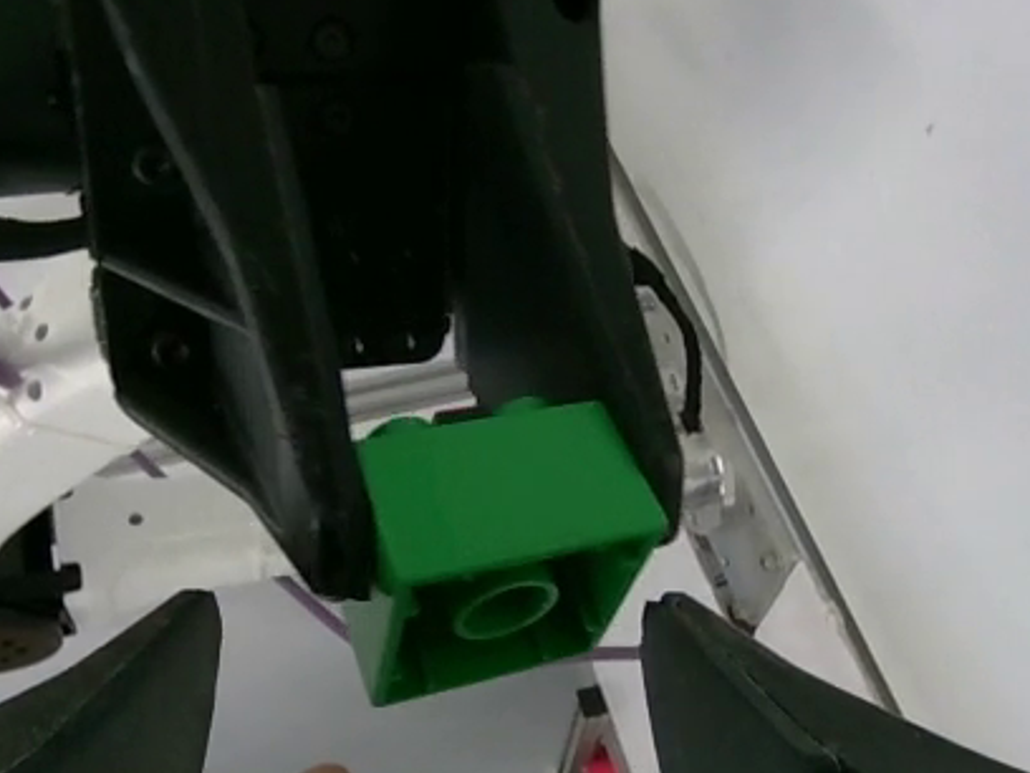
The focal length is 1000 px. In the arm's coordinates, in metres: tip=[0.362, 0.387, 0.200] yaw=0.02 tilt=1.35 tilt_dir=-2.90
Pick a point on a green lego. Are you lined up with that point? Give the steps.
Green lego: pixel (518, 519)
Spot straight below the gripper: right of the picture
Error right in the picture ≈ 0.010 m, ignoring height (the point only appears left of the landing spot because of the viewpoint)
Error up in the picture ≈ 0.043 m
Picture right, in the arm's axes = (cos(yaw), sin(yaw)) = (cos(0.02), sin(0.02)) = (1.000, 0.020)
Picture up, in the arm's axes = (-sin(yaw), cos(yaw)) = (-0.020, 1.000)
Move = error right * picture right + error up * picture up = 0.010 * (1.000, 0.020) + 0.043 * (-0.020, 1.000) = (0.009, 0.043) m
Target = tip + move = (0.362, 0.387) + (0.009, 0.043) = (0.371, 0.430) m
Distance to move = sqrt(0.009^2 + 0.043^2) = 0.044 m
Lined up (within 0.02 m)? 0.044 >= 0.02, so no
